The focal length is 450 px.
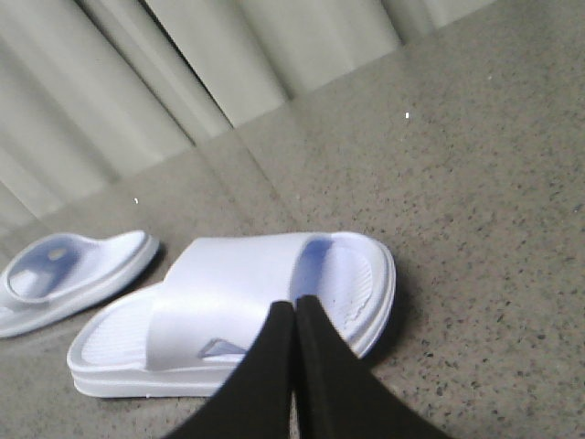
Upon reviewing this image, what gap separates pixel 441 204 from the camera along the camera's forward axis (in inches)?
11.08

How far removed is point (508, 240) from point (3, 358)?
1.479 ft

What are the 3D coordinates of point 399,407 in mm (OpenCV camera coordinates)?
(16, 30, 68)

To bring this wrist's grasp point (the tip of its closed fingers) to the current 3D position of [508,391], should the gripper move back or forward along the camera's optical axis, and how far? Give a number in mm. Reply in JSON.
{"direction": "forward", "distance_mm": 57}

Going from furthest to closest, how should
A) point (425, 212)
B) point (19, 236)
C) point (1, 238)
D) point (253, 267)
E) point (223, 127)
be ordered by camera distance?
point (1, 238), point (19, 236), point (223, 127), point (425, 212), point (253, 267)

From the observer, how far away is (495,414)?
0.170 meters

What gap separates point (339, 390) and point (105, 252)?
0.419 metres

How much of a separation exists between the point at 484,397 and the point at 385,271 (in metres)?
0.067

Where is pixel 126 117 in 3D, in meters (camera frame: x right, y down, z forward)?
(-0.264, -0.144, 0.703)

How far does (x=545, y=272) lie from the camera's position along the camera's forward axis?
20.7 cm

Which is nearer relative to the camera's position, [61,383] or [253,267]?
[253,267]

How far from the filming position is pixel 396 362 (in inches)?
8.27

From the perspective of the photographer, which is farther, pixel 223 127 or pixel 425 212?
pixel 223 127

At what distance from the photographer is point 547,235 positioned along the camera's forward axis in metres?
0.222

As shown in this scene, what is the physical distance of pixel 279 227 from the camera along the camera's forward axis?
0.364 m

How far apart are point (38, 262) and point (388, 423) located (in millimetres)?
483

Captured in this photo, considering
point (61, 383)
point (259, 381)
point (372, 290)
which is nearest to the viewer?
point (259, 381)

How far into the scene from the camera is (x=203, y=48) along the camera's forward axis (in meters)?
0.614

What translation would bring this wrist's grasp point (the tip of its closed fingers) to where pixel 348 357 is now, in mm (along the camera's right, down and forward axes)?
(9, -4, -33)

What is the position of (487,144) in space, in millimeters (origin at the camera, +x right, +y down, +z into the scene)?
(131, -45, 307)

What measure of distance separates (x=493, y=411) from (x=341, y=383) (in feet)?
0.416

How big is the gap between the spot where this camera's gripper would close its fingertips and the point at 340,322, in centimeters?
10.8

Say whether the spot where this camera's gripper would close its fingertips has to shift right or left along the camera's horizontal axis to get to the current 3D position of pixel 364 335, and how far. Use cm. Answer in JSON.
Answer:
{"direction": "right", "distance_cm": 3.0}

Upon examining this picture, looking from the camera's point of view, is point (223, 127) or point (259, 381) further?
point (223, 127)

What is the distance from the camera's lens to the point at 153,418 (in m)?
0.267

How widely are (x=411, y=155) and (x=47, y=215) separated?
0.731 m

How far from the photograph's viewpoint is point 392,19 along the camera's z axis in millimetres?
558
